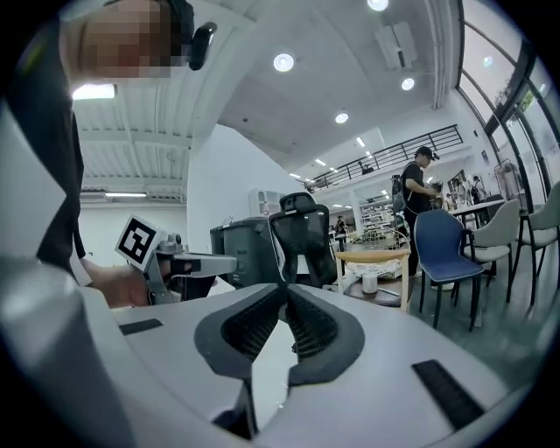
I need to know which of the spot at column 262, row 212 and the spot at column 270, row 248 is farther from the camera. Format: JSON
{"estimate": "spot at column 262, row 212"}
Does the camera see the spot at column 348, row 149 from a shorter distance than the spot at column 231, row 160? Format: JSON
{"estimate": false}
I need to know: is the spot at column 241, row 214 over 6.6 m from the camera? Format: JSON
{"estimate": false}
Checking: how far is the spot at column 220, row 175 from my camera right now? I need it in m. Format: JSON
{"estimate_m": 2.45}
